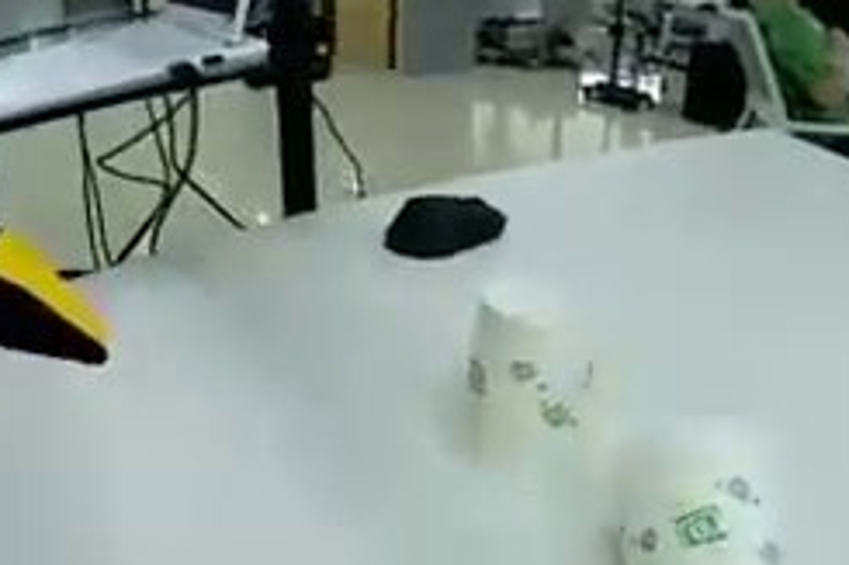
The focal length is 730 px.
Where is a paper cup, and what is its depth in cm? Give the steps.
Pixel: (531, 376)
Opposite edges: (469, 372), (597, 372)
Size in the image = 597 - 469 = 128 px
Real size ≈ 5.9 cm
Distance = focal length × real size / size in the image = 730 × 5.9 / 128 = 33.6 cm
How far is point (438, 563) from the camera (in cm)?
30.2
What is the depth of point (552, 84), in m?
4.699
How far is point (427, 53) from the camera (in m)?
4.690
